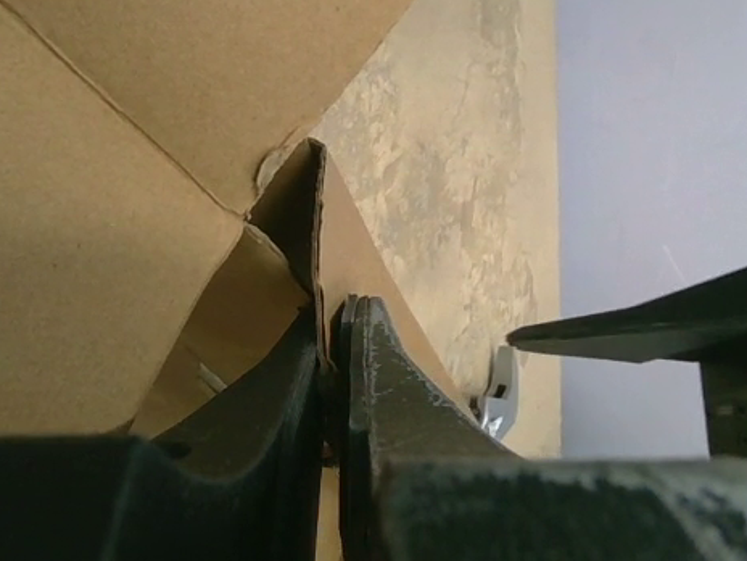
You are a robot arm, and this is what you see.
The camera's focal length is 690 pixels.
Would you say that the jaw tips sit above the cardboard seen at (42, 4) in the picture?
No.
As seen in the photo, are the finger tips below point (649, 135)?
Yes.
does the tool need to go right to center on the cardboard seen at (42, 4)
No.
